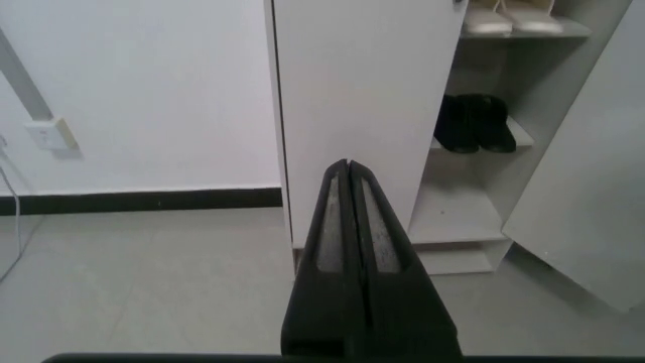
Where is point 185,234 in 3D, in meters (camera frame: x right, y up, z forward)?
(-0.353, -0.131, 0.865)

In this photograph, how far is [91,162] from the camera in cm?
82.0

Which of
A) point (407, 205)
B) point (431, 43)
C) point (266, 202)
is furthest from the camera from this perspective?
point (266, 202)

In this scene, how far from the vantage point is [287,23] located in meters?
0.390

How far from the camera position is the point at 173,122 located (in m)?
0.763

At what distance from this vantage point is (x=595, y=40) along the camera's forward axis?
487 mm

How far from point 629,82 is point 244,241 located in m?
0.790

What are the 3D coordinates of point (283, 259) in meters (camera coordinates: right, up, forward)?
(-0.090, -0.183, 0.807)

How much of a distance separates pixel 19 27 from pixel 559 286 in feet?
4.148

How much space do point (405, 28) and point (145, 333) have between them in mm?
743

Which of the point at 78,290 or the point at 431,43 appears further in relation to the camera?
the point at 78,290

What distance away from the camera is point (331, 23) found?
1.300 feet

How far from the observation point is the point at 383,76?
1.464 ft

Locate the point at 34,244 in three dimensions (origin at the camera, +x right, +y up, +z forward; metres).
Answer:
(-0.738, -0.156, 0.850)

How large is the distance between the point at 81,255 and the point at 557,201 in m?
1.061

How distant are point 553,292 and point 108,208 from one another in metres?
1.150

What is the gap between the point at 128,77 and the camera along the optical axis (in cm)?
69.1

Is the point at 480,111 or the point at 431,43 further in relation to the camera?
the point at 480,111

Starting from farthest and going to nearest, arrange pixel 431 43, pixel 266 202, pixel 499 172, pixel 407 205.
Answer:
pixel 266 202 > pixel 499 172 > pixel 407 205 > pixel 431 43

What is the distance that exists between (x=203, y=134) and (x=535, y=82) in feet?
2.319

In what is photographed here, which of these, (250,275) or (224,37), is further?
(250,275)

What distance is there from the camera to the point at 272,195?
2.964 ft

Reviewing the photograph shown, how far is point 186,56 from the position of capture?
670mm
